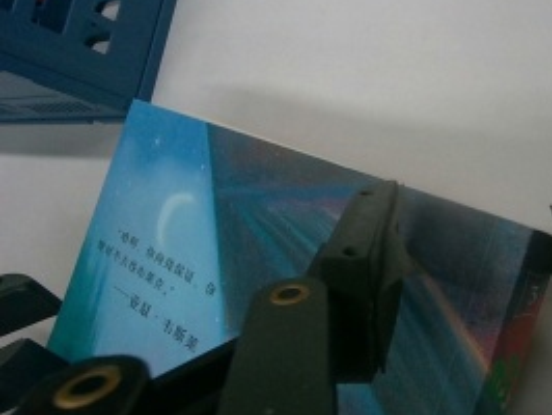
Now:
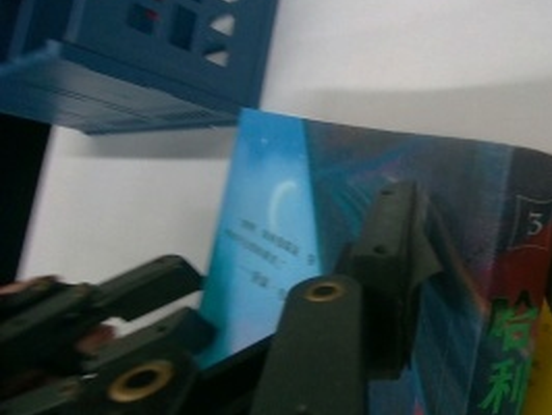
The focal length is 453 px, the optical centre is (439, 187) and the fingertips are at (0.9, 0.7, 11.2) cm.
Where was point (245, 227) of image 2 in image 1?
[125, 240]
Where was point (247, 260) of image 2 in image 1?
[125, 281]
